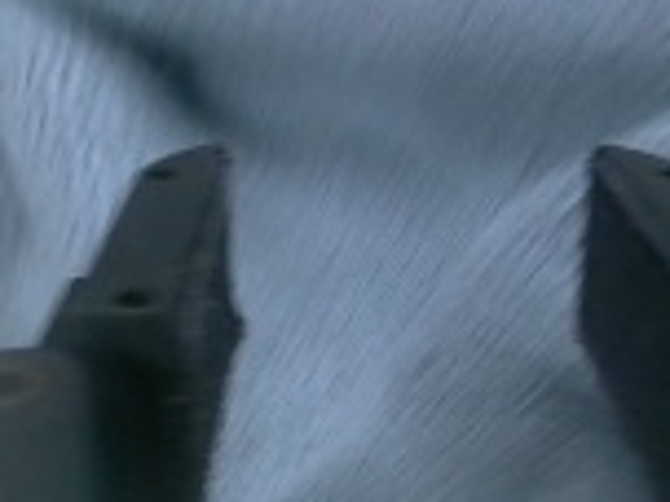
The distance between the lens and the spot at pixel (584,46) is 173 millimetres.
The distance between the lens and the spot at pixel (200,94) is 197 millimetres.
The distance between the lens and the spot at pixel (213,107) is 197 millimetres.
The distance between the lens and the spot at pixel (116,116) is 189 millimetres.
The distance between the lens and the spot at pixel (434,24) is 180 millimetres.
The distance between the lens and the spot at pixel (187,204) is 94 millimetres.
